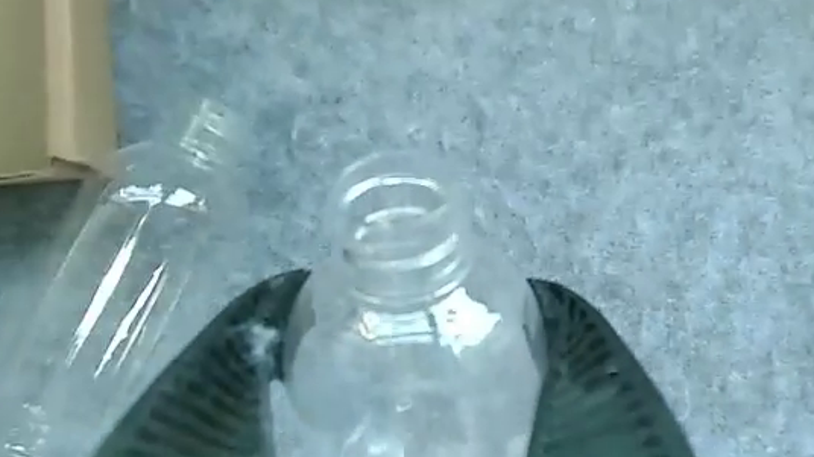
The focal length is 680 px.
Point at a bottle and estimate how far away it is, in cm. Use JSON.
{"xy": [73, 366], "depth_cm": 18.9}
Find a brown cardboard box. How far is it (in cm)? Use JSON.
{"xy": [18, 32], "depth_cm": 19.5}
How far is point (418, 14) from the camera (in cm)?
21.4
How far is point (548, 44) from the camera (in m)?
0.220
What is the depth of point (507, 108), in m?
0.216
